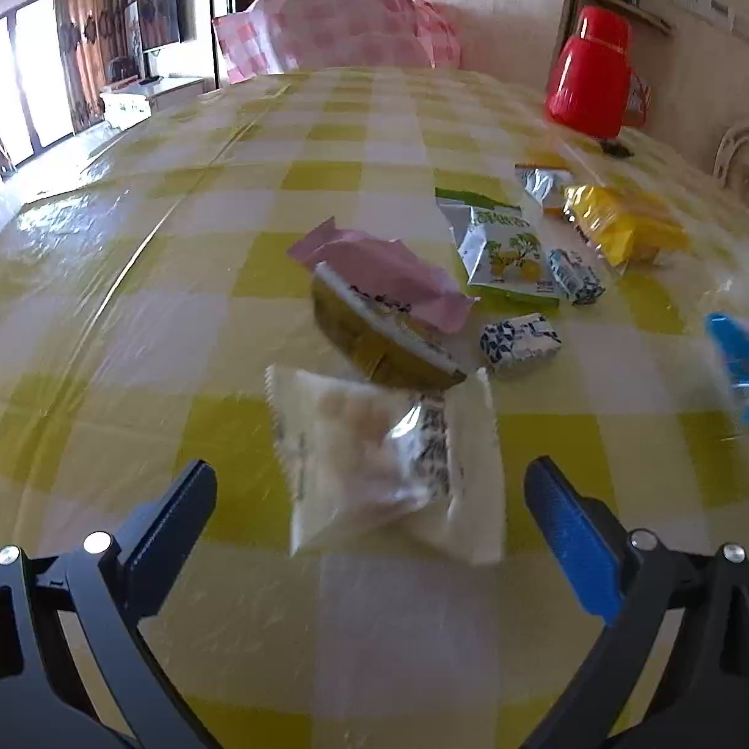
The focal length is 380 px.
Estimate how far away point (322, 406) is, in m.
0.113
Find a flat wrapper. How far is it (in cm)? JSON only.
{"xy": [385, 328], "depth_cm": 10.8}
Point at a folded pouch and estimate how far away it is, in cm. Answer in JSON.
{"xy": [391, 267], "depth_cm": 15.9}
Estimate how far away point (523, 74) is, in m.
0.888
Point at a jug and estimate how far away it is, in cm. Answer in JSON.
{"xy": [590, 72], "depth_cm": 38.2}
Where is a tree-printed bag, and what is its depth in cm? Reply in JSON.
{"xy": [507, 249], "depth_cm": 17.1}
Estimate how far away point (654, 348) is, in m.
0.174
